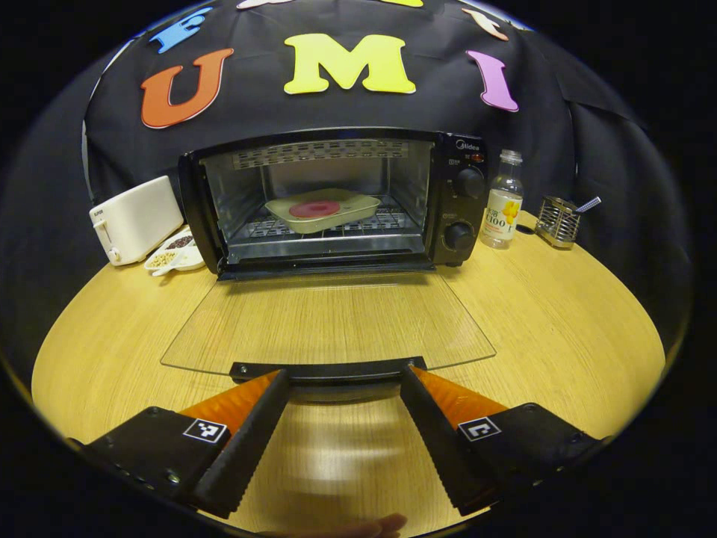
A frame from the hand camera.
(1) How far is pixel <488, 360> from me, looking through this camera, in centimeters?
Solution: Its depth is about 17.9 cm.
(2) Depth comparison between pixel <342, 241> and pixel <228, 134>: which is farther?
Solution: Pixel <228, 134>.
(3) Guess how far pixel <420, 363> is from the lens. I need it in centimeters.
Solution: Estimated at 14.9 cm.
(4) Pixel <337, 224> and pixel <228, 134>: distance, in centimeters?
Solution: ~43.7 cm
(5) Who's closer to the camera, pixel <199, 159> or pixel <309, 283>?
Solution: Looks like pixel <199, 159>.
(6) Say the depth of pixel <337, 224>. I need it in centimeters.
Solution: Its depth is about 30.2 cm.
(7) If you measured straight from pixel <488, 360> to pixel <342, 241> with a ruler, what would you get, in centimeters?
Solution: Somewhere around 22.0 cm.
